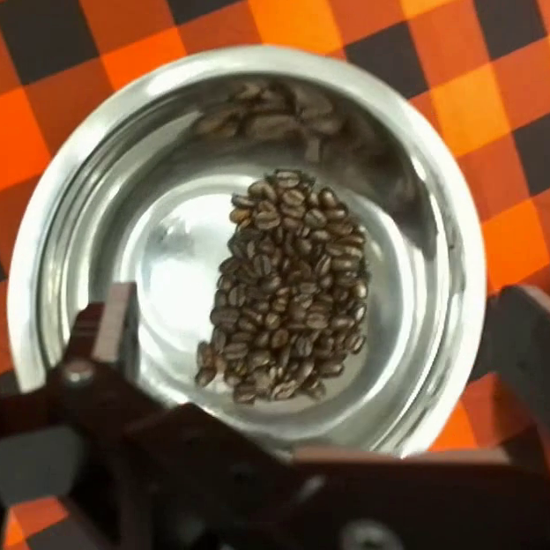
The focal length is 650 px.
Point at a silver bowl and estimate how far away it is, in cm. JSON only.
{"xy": [126, 222], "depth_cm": 31.2}
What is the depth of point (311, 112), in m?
0.28
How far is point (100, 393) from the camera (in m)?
0.11
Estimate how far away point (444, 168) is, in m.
0.27
